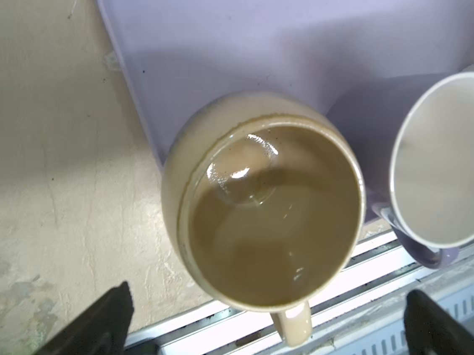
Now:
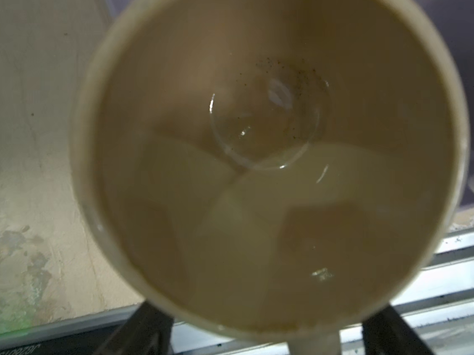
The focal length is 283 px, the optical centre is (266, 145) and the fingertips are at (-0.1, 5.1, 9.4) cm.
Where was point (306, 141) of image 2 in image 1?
[274, 185]
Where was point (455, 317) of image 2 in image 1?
[375, 298]
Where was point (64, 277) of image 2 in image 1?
[69, 317]
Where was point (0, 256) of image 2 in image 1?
[6, 308]
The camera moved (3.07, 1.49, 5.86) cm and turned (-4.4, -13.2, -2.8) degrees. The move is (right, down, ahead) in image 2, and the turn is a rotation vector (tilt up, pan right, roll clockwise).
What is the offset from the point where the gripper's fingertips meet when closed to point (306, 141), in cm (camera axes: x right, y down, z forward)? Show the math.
Same point in image 1: (274, 185)
Lens distortion: small
Corrected for the turn = (274, 185) rotated by (4.4, 13.2, 2.8) degrees = (339, 166)
Disparity in x = 339 - 306 = 33 px
Pixels from centre = 339 - 266 = 73 px
Depth = (focal length × move right - pixels from centre × move ahead) / disparity = (283 × 3.07 - 73 × 5.86) / 33 = (868.81 - 427.78) / 33 = 441.03 / 33 = 13.4 cm
Right of the camera = (x - centre x) × depth / focal length = (306 - 266) × 13.4 / 283 = 1.9 cm
Down from the camera = (y - centre y) × depth / focal length = (141 - 145) × 13.4 / 283 = -0.2 cm
From the fingertips = (right, down, depth) - fingertips = (1.9, -0.2, 13.4) - (-0.1, 5.1, 9.4) = (2.0, -5.3, 4.0) cm
Between the fingers? no
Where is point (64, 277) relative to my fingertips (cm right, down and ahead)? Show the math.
Same point in image 1: (69, 317)
Lens distortion: small
Corrected for the turn = (69, 317) rotated by (4.4, 13.2, 2.8) degrees = (153, 264)
Disparity in x = 153 - 64 = 89 px
Pixels from centre = 153 - 266 = -113 px
Depth = (focal length × move right - pixels from centre × move ahead) / disparity = (283 × 3.07 - (-113) × 5.86) / 89 = (868.81 - (-662.18)) / 89 = 1530.99 / 89 = 17.2 cm
Right of the camera ≈ -12.3 cm
Down from the camera ≈ 7.6 cm
From the fingertips = (right, down, depth) - fingertips = (-12.3, 7.6, 17.2) - (-0.1, 5.1, 9.4) = (-12.2, 2.5, 7.8) cm
Between the fingers? no
